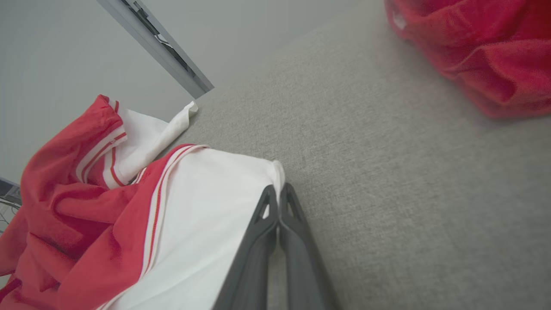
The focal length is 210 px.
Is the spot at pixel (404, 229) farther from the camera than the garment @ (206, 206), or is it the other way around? The garment @ (206, 206)
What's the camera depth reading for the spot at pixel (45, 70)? About 53.0 centimeters
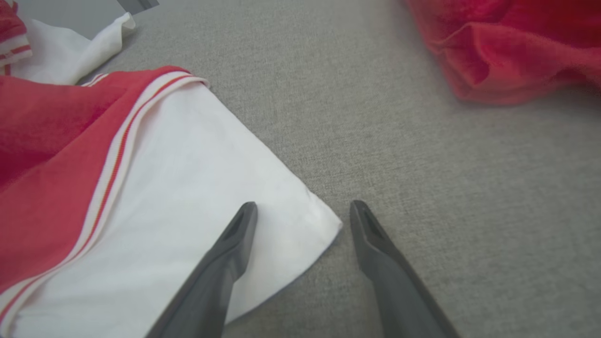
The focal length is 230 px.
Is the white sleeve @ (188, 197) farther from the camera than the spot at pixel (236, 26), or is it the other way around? The spot at pixel (236, 26)
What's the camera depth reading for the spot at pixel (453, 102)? About 10.3 centimeters
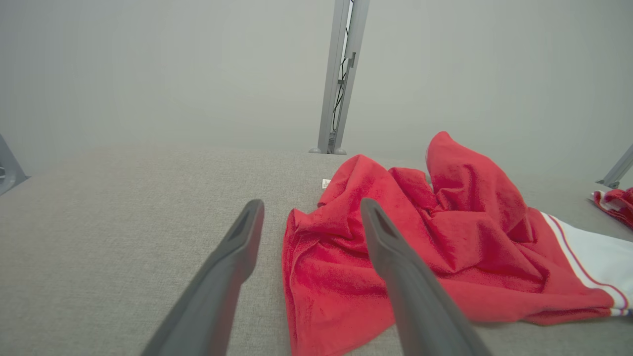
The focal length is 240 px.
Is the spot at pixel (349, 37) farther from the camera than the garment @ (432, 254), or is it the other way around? The spot at pixel (349, 37)
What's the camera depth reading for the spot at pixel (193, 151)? About 38.9 centimeters
